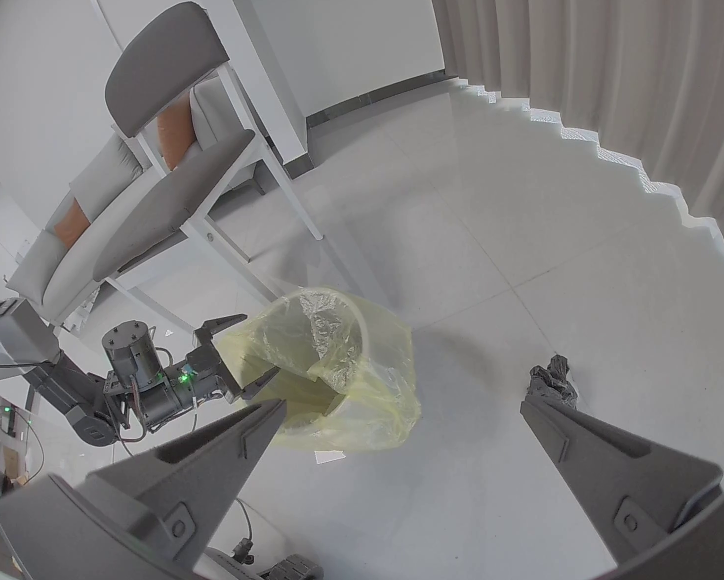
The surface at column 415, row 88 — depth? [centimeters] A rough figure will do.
The camera is 156 centimeters from the surface at column 415, row 88.
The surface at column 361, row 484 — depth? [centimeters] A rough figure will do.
The camera is 44 centimeters from the surface at column 361, row 484.
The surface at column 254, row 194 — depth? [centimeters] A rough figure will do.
The camera is 135 centimeters from the surface at column 254, row 194.
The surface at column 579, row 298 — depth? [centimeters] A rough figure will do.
The camera is 46 centimeters from the surface at column 579, row 298.
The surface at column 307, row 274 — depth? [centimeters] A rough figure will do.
The camera is 83 centimeters from the surface at column 307, row 274.
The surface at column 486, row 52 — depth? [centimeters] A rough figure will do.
The camera is 94 centimeters from the surface at column 486, row 52.
